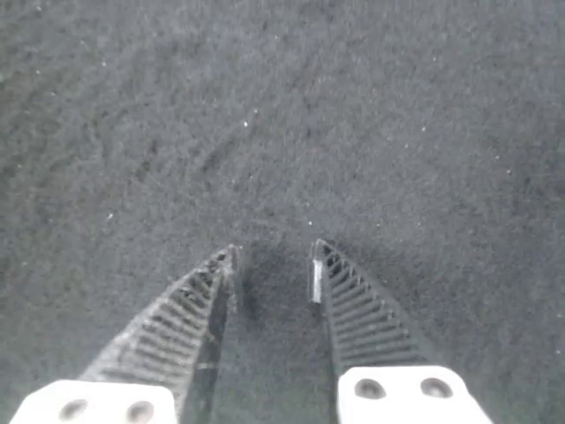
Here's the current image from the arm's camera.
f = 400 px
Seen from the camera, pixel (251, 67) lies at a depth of 130 mm.
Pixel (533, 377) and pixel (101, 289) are 144 mm apart.
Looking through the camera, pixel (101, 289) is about 127 mm away.
